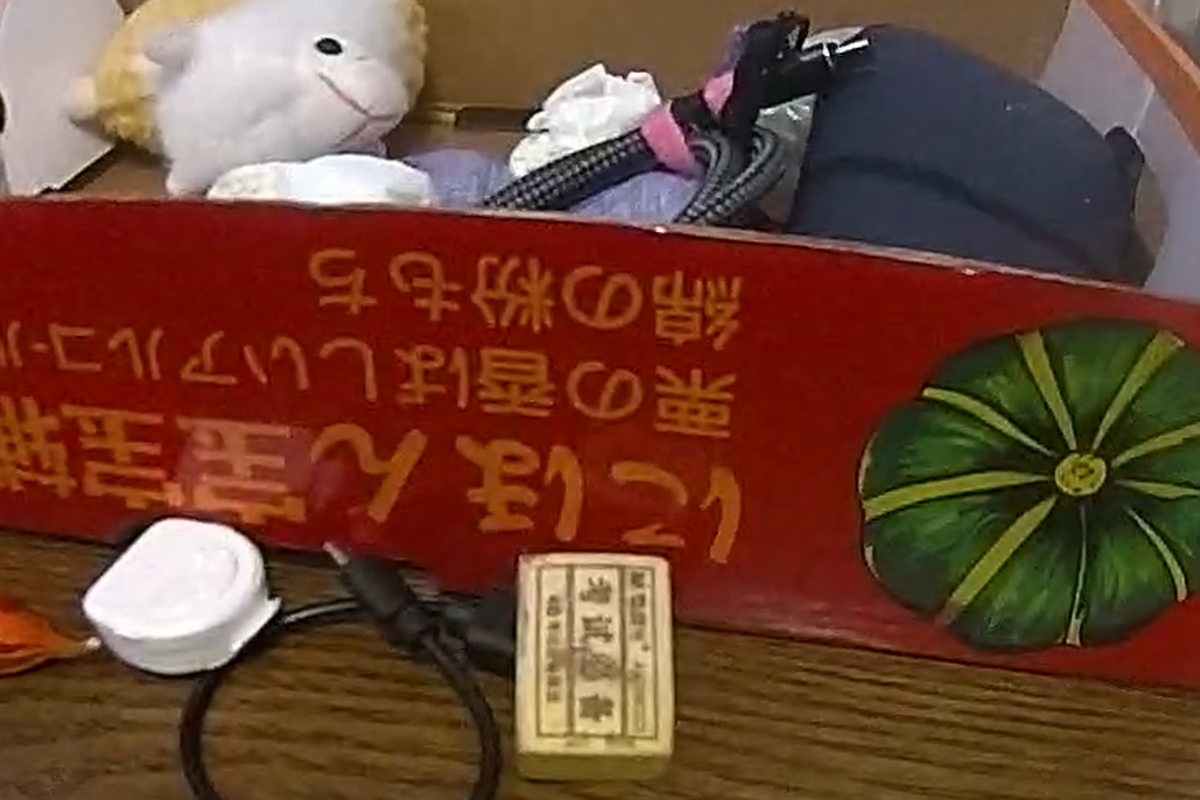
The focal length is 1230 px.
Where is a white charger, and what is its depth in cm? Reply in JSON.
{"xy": [178, 600], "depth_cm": 18.3}
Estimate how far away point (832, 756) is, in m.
0.176
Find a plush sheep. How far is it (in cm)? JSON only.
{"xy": [264, 65], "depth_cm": 26.6}
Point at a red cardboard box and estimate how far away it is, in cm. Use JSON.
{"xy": [247, 410], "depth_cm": 18.1}
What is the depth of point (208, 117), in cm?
26.7
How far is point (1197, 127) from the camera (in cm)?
21.1
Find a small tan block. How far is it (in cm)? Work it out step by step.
Pixel: (593, 665)
Edges: (595, 553), (595, 776)
Span in the image = 776 − 553 = 223 px
Physical span ≈ 3.2 cm
Distance = focal length × physical span / span in the image = 1230 × 3.2 / 223 = 17.7 cm
